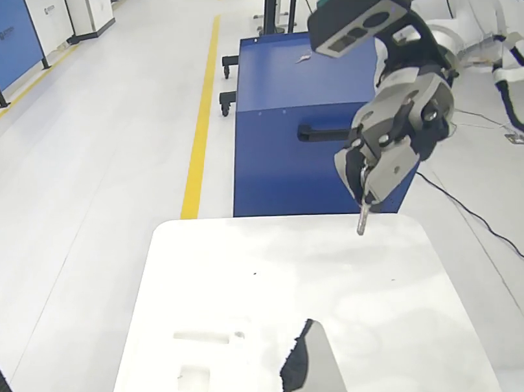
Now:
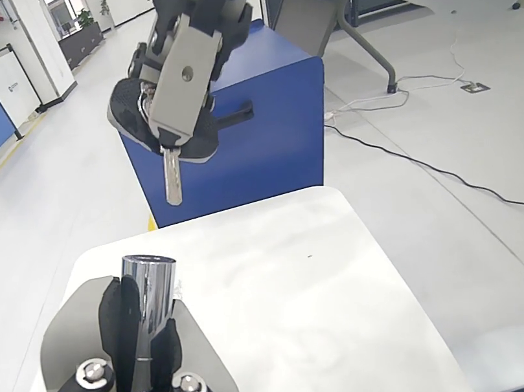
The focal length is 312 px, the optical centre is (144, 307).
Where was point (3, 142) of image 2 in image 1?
[29, 68]
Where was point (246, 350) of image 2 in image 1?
[336, 352]
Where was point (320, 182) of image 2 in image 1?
[397, 209]
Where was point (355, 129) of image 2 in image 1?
hidden
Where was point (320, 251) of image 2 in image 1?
[402, 277]
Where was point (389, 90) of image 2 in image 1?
hidden
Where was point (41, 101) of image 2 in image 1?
[74, 32]
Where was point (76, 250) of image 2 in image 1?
[105, 206]
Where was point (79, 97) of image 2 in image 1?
[116, 37]
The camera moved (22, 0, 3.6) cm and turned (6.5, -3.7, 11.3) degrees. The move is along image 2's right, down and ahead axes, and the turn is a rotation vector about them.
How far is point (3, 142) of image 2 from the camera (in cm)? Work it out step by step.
Same point in image 1: (29, 68)
Lens distortion: too large to triangulate
Depth ≈ 449.5 cm
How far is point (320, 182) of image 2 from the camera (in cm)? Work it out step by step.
Same point in image 1: (397, 209)
Lens distortion: too large to triangulate
Depth ≈ 69.0 cm
